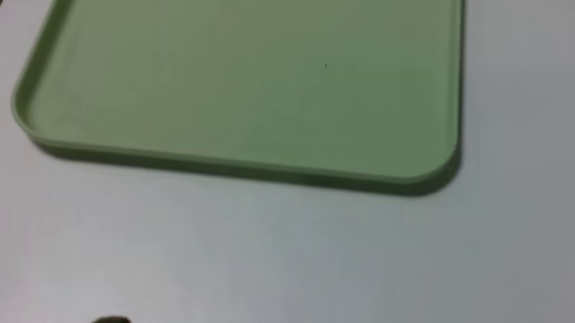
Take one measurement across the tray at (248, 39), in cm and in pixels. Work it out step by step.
True span ~ 26.9 cm
Edges: (37, 43), (461, 55)
Span in pixels = sqrt((461 - 37)**2 + (55 - 43)**2) = 424 px
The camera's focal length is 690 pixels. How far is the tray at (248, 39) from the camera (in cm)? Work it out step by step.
Distance = focal length * true span / span in pixels = 690 * 26.9 / 424 = 43.8 cm
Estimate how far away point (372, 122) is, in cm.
42.5
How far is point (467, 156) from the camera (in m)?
0.42
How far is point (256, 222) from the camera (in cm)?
38.8
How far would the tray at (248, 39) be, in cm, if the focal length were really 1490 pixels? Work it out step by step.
Distance = focal length * true span / span in pixels = 1490 * 26.9 / 424 = 94.5 cm
